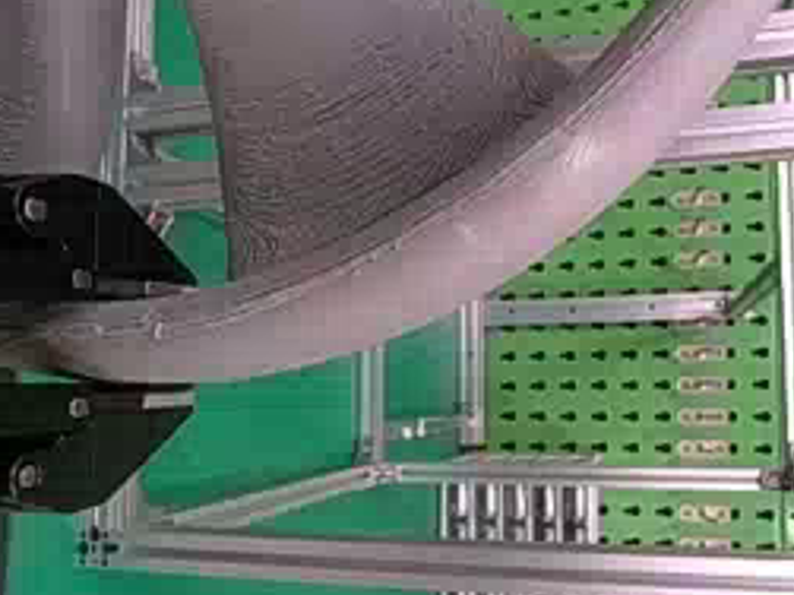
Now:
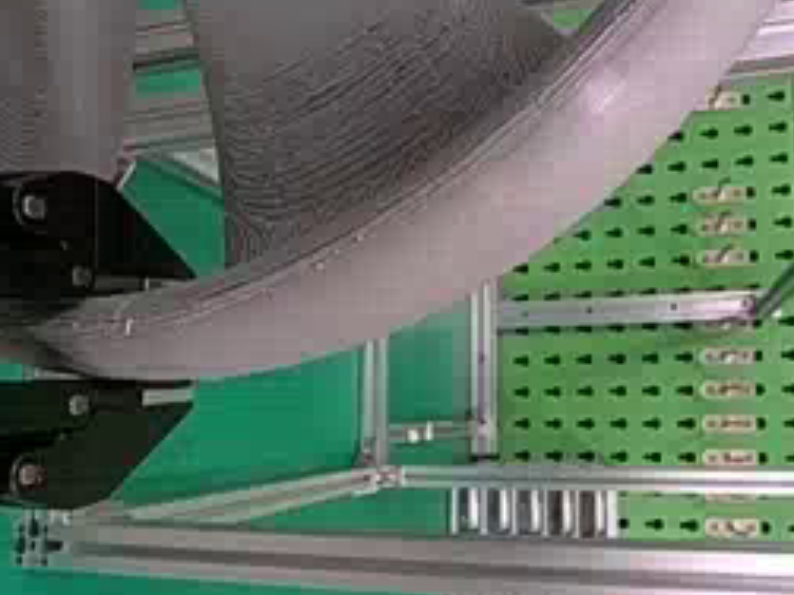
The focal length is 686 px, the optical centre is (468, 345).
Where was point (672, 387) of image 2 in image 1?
[649, 382]
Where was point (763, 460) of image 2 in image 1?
[734, 451]
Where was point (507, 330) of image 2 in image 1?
[495, 327]
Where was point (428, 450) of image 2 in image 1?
[421, 444]
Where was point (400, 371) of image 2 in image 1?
[394, 373]
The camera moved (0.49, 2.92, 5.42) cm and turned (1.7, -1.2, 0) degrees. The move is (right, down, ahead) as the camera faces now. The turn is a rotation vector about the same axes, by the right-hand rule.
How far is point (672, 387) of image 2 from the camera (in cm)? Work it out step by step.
Match in image 1: (649, 382)
Lens distortion: small
With the camera's turn undone = (649, 382) rotated by (-1.7, 1.2, 0) degrees = (665, 403)
Shift in y = 403 - 387 = 16 px
Pixels from centre = 403 - 345 = 58 px
Depth = (focal length * move down - pixels from centre * move ahead) / shift = (686 * 2.92 - 58 * 5.42) / 16 = (2003.12 - 314.36) / 16 = 1688.76 / 16 = 105.5 cm
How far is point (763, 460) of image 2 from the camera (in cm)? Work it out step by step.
Match in image 1: (734, 451)
Lens distortion: small
With the camera's turn undone = (734, 451) rotated by (-1.7, 1.2, 0) degrees = (752, 473)
Shift in y = 473 - 460 = 13 px
Pixels from centre = 473 - 345 = 128 px
Depth = (focal length * move down - pixels from centre * move ahead) / shift = (686 * 2.92 - 128 * 5.42) / 13 = (2003.12 - 693.76) / 13 = 1309.36 / 13 = 100.7 cm
